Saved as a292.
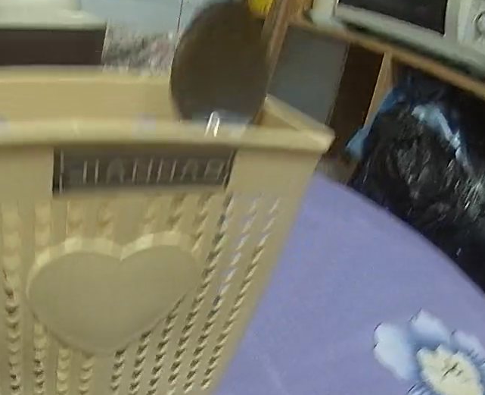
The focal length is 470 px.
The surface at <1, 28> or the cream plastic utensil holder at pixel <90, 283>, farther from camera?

The surface at <1, 28>.

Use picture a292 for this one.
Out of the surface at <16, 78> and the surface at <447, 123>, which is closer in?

The surface at <16, 78>.

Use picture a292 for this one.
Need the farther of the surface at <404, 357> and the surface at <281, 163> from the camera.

The surface at <404, 357>.

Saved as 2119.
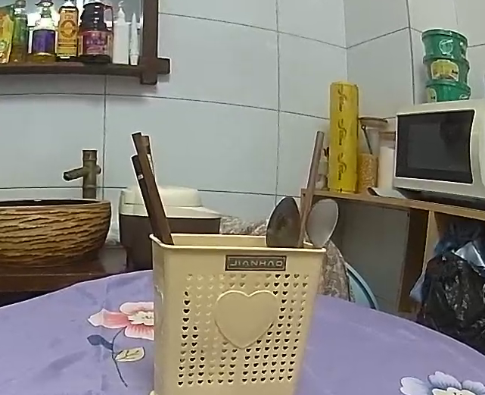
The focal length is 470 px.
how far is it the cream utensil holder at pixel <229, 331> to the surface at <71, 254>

737 millimetres.

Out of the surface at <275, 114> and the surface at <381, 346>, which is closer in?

The surface at <381, 346>.

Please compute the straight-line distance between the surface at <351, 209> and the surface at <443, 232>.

616 millimetres.

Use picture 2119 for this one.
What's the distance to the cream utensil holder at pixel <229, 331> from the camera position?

365 millimetres.

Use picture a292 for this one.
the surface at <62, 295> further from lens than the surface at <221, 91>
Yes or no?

No.

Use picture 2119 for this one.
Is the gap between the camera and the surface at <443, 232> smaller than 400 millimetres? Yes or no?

No.

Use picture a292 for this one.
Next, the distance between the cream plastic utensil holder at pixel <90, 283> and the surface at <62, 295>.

9 millimetres.

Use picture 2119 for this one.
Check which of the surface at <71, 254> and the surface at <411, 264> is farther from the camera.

The surface at <411, 264>.

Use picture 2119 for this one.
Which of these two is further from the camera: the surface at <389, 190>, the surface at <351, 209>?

The surface at <351, 209>.

